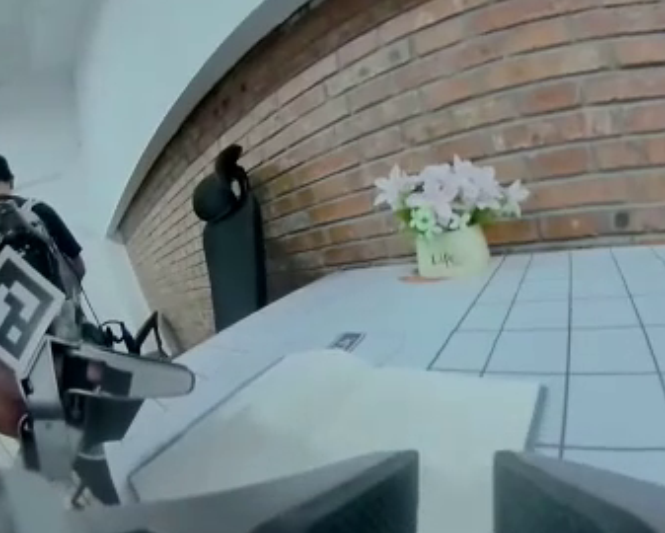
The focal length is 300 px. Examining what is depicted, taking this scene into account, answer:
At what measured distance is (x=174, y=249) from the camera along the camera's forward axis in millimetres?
1797

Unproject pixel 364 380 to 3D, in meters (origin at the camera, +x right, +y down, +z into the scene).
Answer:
(0.023, 0.098, 0.249)

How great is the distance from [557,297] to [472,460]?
23.5 cm

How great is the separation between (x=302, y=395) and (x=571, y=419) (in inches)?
8.75

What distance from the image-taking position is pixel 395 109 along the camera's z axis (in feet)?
2.019

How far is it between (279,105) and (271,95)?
0.049 m

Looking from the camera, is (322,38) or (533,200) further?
(322,38)

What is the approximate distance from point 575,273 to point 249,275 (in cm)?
70.4

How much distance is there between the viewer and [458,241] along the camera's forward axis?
43.6 cm

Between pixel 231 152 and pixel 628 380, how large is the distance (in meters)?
0.952

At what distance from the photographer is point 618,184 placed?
344mm

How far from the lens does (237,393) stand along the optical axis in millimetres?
327

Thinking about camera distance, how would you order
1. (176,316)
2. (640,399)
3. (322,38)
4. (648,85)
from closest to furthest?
(640,399)
(648,85)
(322,38)
(176,316)

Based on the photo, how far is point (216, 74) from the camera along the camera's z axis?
2.976 feet

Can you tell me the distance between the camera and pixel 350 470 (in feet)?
0.285

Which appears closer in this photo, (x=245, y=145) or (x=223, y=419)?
(x=223, y=419)

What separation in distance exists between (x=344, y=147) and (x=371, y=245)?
25.6cm

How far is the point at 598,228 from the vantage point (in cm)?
38.5

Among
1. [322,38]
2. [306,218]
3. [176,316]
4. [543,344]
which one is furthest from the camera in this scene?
[176,316]

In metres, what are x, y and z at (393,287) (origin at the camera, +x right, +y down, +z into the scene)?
(0.104, 0.035, 0.514)

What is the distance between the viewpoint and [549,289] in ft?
0.950

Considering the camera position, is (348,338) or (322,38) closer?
(348,338)

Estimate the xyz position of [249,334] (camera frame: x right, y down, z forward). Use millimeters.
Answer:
(-147, 114, 534)
